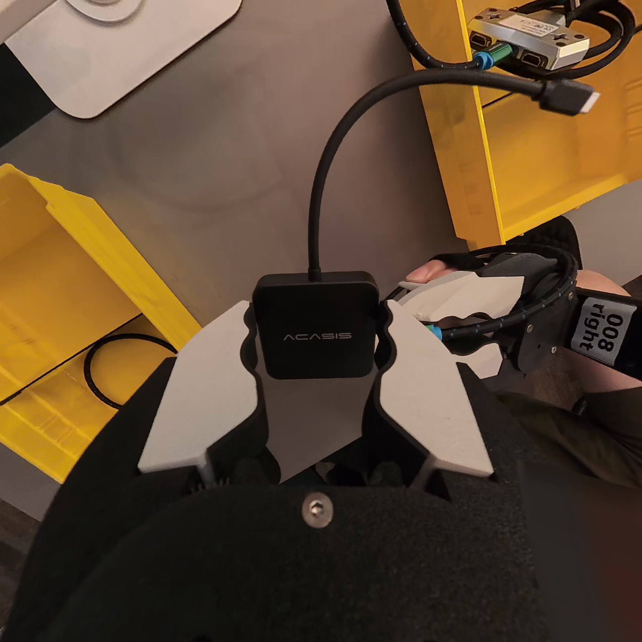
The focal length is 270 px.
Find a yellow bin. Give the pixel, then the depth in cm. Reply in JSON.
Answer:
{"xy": [521, 174], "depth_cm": 36.1}

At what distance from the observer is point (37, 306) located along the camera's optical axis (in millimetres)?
334

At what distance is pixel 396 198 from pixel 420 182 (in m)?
0.036

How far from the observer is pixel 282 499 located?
5.1 centimetres

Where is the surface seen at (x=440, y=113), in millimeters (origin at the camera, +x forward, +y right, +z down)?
(294, 130, -227)

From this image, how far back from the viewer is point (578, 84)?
10.4 cm

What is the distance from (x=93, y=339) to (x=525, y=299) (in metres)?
0.472

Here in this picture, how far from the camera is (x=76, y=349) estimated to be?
35.7 cm

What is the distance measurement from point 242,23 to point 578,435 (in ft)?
2.223

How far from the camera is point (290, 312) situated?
0.132 meters

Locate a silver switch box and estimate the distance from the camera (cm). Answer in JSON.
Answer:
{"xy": [528, 34], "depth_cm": 21.9}

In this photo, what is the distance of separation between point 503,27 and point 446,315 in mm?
269

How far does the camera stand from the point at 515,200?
371 mm

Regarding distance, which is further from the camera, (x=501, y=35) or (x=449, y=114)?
(x=449, y=114)

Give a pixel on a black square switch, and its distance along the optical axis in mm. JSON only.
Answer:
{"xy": [314, 326], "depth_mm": 137}

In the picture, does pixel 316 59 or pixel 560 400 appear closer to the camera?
pixel 316 59

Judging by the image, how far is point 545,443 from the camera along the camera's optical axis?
417 millimetres

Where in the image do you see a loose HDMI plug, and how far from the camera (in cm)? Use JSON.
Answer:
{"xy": [569, 97], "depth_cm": 10.6}

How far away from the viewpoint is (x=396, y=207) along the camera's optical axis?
1.167ft

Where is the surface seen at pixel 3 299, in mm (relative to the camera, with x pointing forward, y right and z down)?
(326, -385, -26)

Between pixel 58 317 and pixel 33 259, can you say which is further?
pixel 58 317
